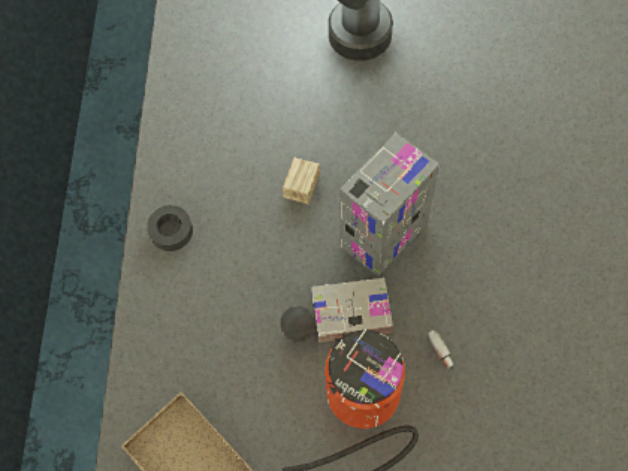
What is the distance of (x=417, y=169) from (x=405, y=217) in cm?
6.4

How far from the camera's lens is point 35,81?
6.038ft

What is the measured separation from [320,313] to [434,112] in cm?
33.2

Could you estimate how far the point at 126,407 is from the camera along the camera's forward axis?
1067 mm

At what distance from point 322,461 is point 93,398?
95.9 centimetres

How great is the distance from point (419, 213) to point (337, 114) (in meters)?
0.219

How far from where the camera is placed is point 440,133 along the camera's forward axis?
1.211 meters

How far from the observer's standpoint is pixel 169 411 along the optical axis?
106.0 cm

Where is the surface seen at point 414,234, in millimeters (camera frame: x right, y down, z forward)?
(126, -2, 1137)

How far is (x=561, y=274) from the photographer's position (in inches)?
44.23

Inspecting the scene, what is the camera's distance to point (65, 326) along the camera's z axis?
1.930m

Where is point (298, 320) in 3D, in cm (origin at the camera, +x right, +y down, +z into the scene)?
(-1.8, 10.0, 106.2)

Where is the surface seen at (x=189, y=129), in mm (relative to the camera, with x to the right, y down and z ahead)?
(-169, -144, 1224)

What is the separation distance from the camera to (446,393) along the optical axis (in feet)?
3.494

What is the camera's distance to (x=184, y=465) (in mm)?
1034

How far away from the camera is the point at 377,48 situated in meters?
1.243
